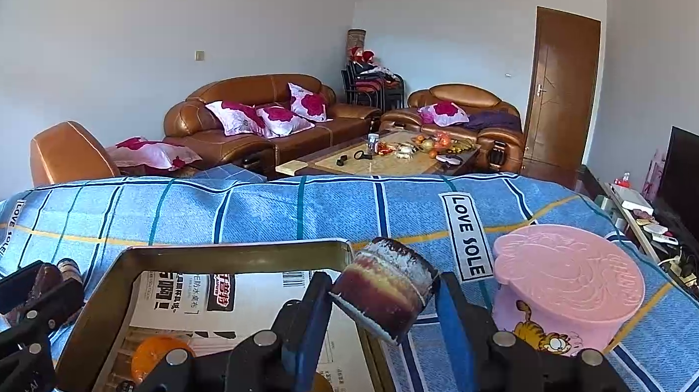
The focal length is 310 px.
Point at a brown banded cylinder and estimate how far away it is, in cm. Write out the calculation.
Pixel: (386, 289)
Edge pixels: (354, 257), (421, 312)
Span in pixels = √((421 - 354)² + (312 - 257)²) = 87 px
Actual span ≈ 3.0 cm
Distance from the camera = focal length · actual span / span in pixels = 310 · 3.0 / 87 = 10.7 cm
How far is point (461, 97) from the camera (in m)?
3.391
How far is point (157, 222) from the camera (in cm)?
24.9
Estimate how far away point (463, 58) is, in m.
3.593
